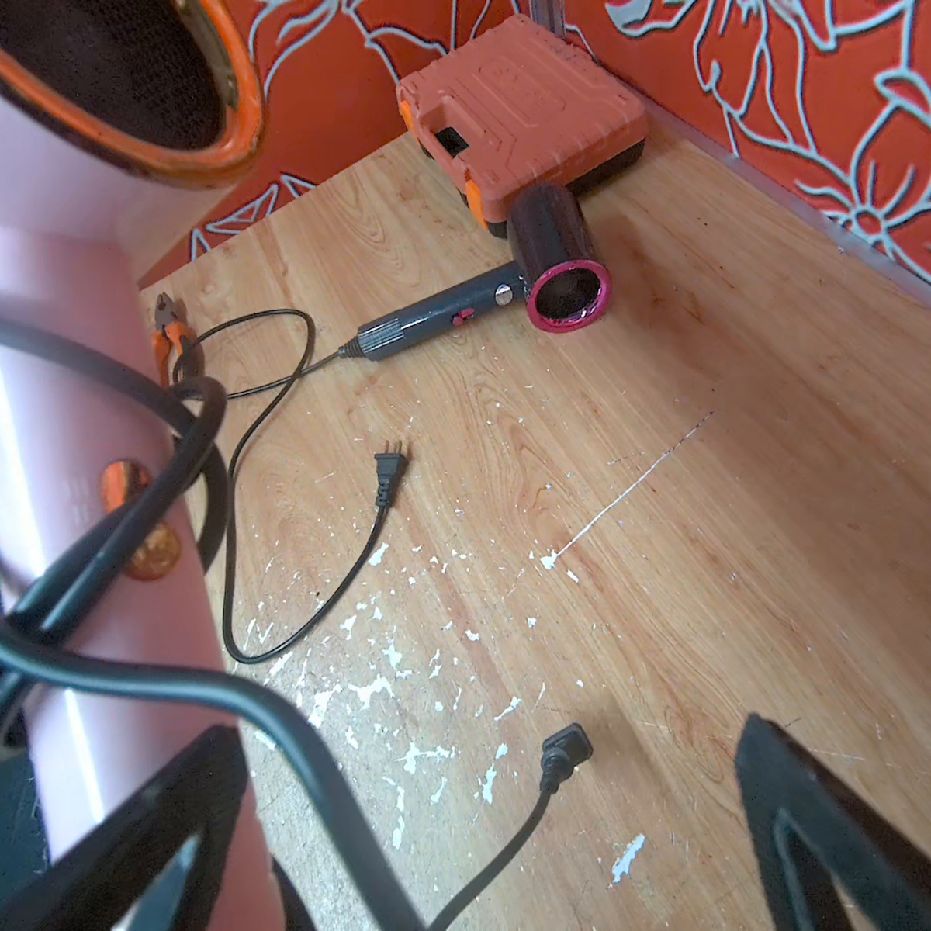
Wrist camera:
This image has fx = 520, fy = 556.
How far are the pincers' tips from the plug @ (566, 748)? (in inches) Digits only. 10.5
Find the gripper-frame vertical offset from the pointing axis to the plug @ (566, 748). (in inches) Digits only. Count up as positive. -8.4
